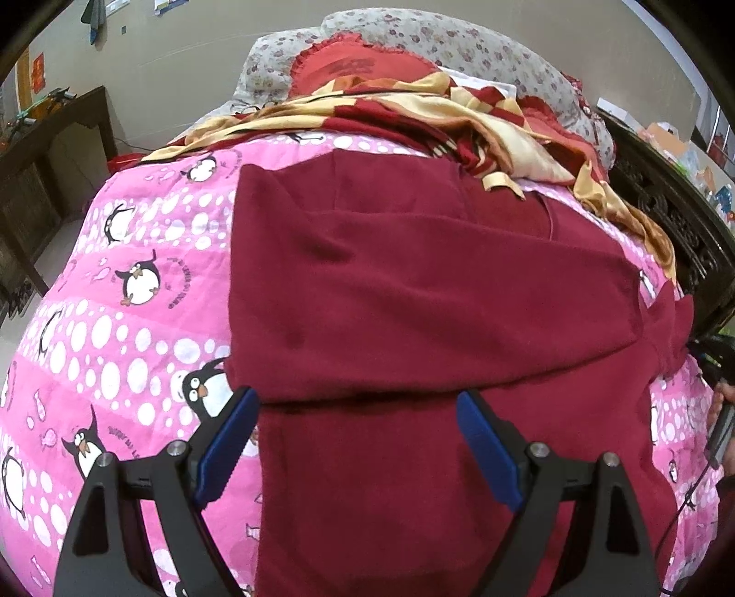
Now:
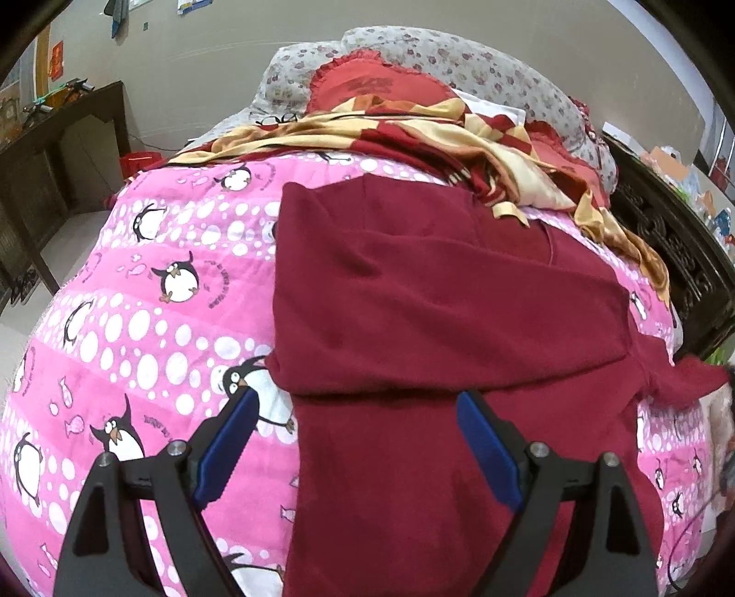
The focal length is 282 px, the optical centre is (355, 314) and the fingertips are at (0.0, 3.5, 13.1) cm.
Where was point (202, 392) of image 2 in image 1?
[163, 400]
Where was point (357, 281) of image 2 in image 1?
[324, 268]
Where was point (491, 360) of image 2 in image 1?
[487, 352]
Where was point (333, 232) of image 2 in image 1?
[295, 215]
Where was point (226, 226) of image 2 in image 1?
[190, 219]
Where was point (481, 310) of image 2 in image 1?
[474, 295]
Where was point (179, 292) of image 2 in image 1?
[140, 294]
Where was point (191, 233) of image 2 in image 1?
[155, 230]
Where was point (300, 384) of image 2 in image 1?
[259, 389]
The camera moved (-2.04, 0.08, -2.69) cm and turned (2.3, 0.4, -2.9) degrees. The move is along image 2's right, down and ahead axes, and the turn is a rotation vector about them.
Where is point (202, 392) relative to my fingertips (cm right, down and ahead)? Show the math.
Same point in image 1: (163, 400)
Lens distortion: too large to triangulate
Estimated depth ≈ 15.9 cm
Right of the camera ≈ -9.9 cm
Down from the camera ≈ 5.1 cm
From the fingertips = (right, down, depth) - fingertips = (-9.9, 5.1, 15.9) - (0.0, 3.5, 13.1) = (-9.9, 1.6, 2.8) cm
If I closed now, would that point be between the fingertips? no
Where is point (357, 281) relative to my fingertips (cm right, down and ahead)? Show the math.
Same point in image 1: (324, 268)
Lens distortion: small
Without the rotation = (324, 268) rotated by (-2.3, -0.4, 2.9) degrees = (324, 278)
Disparity in x = 324 - 357 = -33 px
Pixels from centre = 324 - 355 = -31 px
Depth = (focal length · move right - pixels from centre · move ahead) / disparity = (282 · (-2.04) - (-31) · (-2.69)) / (-33) = (-575.28 - 83.39) / (-33) = -658.67 / (-33) = 20.0 cm
Right of the camera = (x - centre x) · depth / focal length = (357 - 355) · 20.0 / 282 = 0.1 cm
Down from the camera = (y - centre y) · depth / focal length = (281 - 314) · 20.0 / 282 = -2.3 cm
From the fingertips = (right, down, depth) - fingertips = (0.1, -2.3, 20.0) - (0.0, 3.5, 13.1) = (0.1, -5.8, 6.9) cm
If I closed now, would that point be between the fingertips? no
